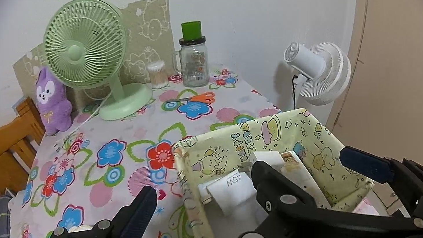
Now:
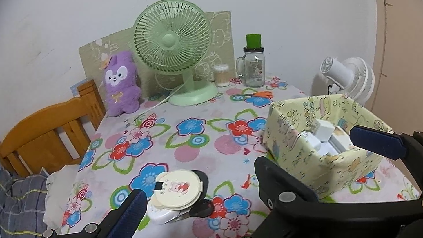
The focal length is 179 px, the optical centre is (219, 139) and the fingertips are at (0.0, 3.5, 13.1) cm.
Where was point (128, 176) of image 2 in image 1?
[55, 220]
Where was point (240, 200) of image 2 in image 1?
out of view
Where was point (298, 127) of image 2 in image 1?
[227, 165]
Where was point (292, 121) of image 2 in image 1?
[217, 160]
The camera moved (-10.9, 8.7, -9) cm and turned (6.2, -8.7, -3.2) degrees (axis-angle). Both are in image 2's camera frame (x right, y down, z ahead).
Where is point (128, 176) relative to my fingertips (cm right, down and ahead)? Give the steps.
In image 1: (55, 220)
Lens distortion: too large to triangulate
Depth by eye ≈ 32.2 cm
Right of the camera ≈ -18.4 cm
Down from the camera ≈ 7.6 cm
From the fingertips = (right, down, depth) − fingertips = (-18.4, 7.6, 32.2) − (0.0, 3.5, 13.1) = (-18.4, 4.1, 19.1) cm
Is that point where the fingertips would close? no
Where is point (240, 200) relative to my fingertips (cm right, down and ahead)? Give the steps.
In image 1: out of view, so can't triangulate
Depth by eye ≈ 26.4 cm
Right of the camera ≈ 3.2 cm
Down from the camera ≈ 9.4 cm
From the fingertips = (right, down, depth) − fingertips = (3.2, 9.4, 26.4) − (0.0, 3.5, 13.1) = (3.2, 5.9, 13.3) cm
Is that point where the fingertips would close? no
